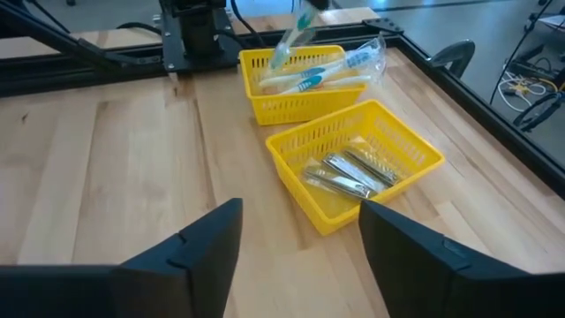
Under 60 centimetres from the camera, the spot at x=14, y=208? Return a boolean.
true
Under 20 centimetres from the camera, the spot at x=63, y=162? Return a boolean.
false
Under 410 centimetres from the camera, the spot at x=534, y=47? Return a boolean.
true
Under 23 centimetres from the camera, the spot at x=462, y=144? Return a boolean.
false
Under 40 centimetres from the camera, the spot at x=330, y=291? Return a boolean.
true
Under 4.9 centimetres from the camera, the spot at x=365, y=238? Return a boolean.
false
